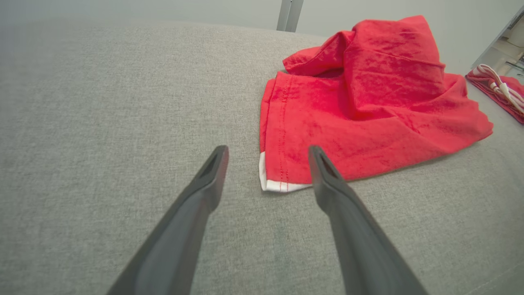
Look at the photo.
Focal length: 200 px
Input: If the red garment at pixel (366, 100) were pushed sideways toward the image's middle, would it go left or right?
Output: left
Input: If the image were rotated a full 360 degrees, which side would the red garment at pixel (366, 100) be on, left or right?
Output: right
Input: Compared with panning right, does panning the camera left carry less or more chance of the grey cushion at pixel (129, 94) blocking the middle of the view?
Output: more
